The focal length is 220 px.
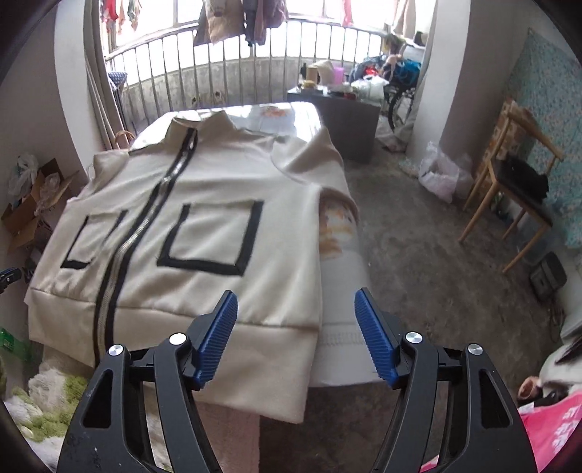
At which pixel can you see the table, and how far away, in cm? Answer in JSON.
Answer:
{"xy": [342, 313], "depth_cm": 20.5}

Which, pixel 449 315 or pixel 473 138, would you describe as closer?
pixel 449 315

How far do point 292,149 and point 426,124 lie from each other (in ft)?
4.239

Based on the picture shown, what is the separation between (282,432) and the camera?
469 mm

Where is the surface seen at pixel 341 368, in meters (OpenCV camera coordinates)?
(0.038, 0.113, 0.170)

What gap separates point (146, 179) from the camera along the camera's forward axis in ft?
1.128

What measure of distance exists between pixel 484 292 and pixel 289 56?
244.6 cm

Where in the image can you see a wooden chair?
(514, 189)

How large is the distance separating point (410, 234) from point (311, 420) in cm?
88.7

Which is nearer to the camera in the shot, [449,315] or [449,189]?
[449,315]

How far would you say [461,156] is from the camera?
116.0 centimetres

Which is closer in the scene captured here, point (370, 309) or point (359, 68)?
point (370, 309)

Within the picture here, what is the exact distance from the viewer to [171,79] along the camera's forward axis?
5.061ft

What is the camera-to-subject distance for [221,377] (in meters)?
0.159

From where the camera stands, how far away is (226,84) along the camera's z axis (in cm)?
176.7

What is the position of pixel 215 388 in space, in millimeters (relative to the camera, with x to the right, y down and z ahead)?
(-71, 129, 153)

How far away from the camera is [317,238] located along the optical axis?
0.832 ft

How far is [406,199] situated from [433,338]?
2.535ft

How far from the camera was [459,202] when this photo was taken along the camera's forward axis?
3.857 ft

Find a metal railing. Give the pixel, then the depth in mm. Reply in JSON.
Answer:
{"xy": [226, 80], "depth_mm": 1737}
